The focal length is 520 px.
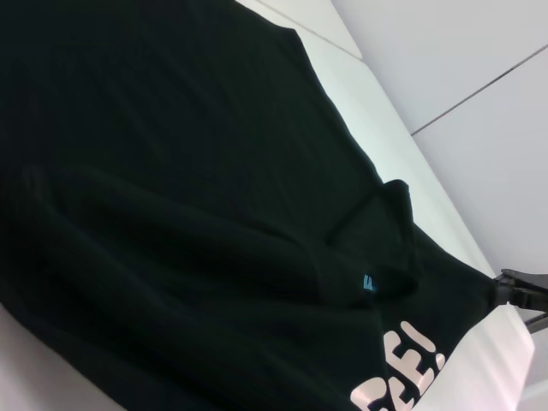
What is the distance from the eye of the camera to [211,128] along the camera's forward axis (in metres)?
0.405

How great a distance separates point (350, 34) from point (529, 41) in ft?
1.033

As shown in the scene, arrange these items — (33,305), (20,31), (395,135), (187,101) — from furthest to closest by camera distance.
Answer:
(395,135), (187,101), (20,31), (33,305)

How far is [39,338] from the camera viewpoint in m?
0.219

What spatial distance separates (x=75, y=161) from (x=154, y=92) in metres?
0.109

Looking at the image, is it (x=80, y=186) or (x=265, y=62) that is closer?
(x=80, y=186)

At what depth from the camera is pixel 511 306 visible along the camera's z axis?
0.837 meters

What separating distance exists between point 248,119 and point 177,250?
7.57 inches

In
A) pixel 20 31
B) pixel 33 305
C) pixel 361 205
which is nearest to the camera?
pixel 33 305

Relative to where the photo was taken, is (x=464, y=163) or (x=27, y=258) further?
(x=464, y=163)

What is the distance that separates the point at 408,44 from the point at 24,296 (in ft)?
2.864

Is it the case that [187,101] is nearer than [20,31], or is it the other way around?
[20,31]

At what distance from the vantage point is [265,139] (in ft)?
1.517

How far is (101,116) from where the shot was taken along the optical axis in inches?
12.54

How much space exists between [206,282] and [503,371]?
48.6 centimetres

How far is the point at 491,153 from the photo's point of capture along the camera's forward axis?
35.18 inches

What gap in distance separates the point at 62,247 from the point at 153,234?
0.058 meters

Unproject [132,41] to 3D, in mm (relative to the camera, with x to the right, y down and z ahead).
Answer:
(-100, -122, 386)

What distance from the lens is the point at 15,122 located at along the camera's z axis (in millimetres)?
270

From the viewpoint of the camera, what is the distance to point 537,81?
848mm

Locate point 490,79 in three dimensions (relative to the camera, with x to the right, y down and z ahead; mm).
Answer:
(372, -217, 885)

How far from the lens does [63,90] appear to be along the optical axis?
1.006 ft

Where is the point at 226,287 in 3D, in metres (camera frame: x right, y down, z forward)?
(-0.025, 0.048, 0.313)
